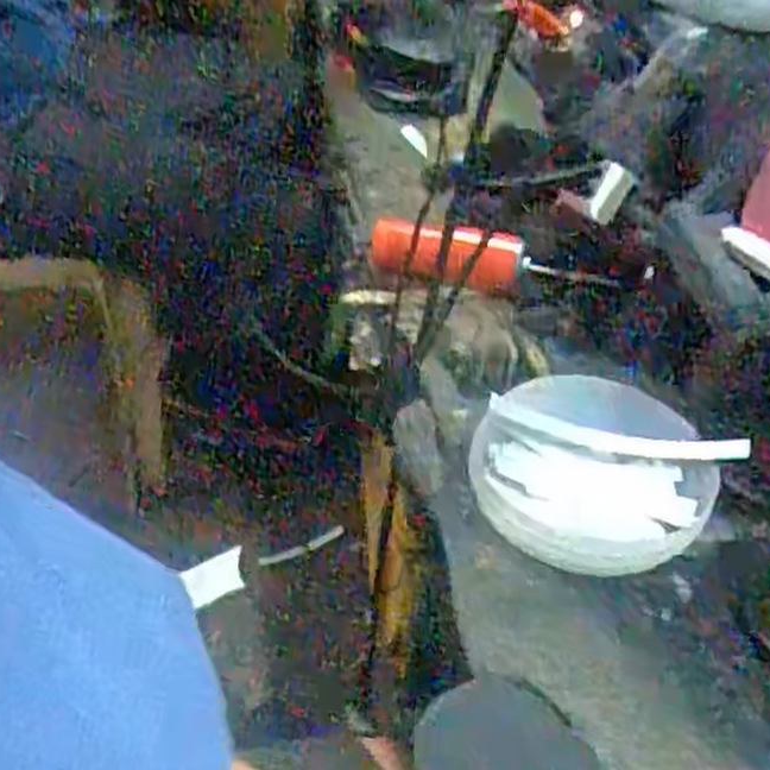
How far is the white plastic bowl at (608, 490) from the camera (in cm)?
60.0
